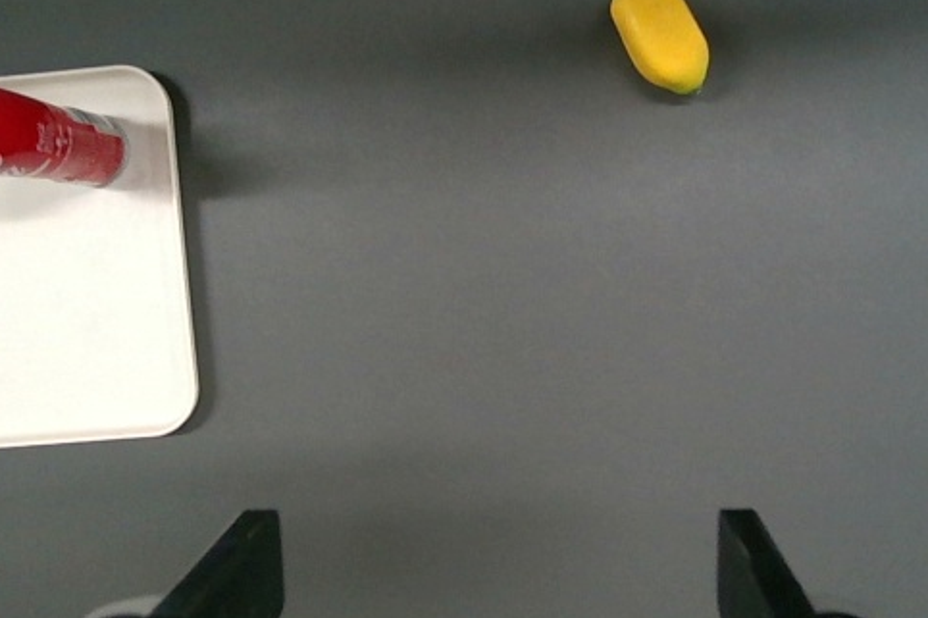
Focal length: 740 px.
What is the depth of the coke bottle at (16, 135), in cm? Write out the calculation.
True size ≈ 4.7 cm
Edge pixels: (9, 174), (25, 97)
Size in pixels = √((25 − 9)² + (174 − 97)²) = 79 px
Depth = focal length × true size / size in pixels = 740 × 4.7 / 79 = 44.0 cm
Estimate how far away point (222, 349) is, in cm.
53.7
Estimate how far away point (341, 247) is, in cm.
53.2
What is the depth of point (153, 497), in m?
0.542
